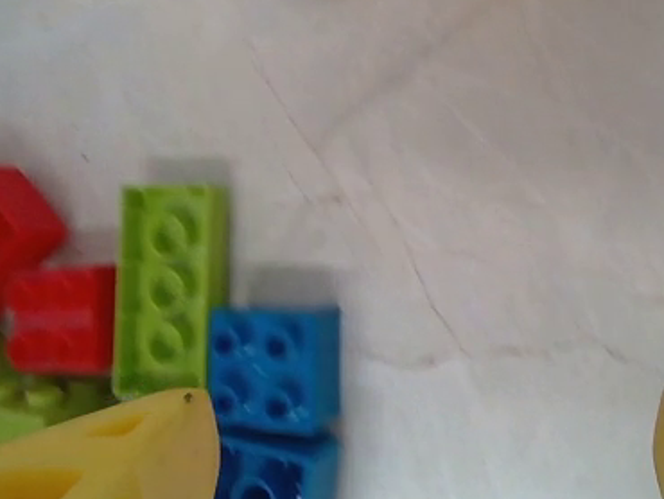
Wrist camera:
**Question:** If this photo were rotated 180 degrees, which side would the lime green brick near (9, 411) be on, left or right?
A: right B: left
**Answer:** A

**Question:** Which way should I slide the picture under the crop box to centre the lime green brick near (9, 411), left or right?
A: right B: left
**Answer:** A

